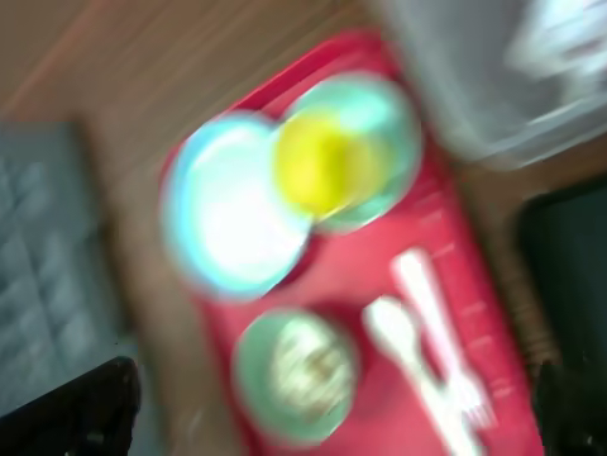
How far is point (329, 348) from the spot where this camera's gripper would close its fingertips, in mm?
308

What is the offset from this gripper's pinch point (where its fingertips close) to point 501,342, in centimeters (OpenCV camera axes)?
(14.8, 5.5, 21.5)

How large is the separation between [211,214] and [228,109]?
0.381 ft

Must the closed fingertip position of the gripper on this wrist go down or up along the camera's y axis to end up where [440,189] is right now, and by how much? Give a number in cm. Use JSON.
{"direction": "up", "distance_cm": 6.6}

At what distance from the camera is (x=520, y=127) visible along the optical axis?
291mm

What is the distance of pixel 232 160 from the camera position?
0.446 m

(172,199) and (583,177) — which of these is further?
(172,199)

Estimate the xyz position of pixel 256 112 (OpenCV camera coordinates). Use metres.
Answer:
(-0.048, -0.119, 0.426)

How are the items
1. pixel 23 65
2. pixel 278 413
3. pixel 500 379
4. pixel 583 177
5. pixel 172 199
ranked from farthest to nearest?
pixel 23 65, pixel 172 199, pixel 278 413, pixel 500 379, pixel 583 177

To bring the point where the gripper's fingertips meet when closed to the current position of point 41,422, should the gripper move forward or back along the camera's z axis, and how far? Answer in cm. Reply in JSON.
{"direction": "back", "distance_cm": 2.6}

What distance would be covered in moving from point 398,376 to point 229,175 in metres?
0.266

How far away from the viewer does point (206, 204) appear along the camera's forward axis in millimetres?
471

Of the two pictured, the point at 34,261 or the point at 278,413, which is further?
the point at 34,261

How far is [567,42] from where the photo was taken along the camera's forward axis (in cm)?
24.5

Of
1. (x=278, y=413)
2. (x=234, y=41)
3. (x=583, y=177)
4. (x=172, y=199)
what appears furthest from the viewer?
(x=172, y=199)

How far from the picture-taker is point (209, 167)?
463mm

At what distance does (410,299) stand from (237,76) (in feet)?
0.948

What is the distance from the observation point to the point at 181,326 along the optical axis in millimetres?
514

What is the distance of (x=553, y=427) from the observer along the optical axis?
0.270 feet

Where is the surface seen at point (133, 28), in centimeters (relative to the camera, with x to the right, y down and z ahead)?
(-20.9, -24.7, 52.2)

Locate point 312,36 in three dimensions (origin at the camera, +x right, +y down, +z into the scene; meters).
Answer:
(0.010, -0.181, 0.386)

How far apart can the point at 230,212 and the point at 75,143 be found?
0.304 meters

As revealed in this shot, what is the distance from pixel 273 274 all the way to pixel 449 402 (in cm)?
20.1

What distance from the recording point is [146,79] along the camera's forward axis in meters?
0.517

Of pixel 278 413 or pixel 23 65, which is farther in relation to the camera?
pixel 23 65

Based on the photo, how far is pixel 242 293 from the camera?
434mm

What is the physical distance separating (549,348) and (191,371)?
15.61 inches
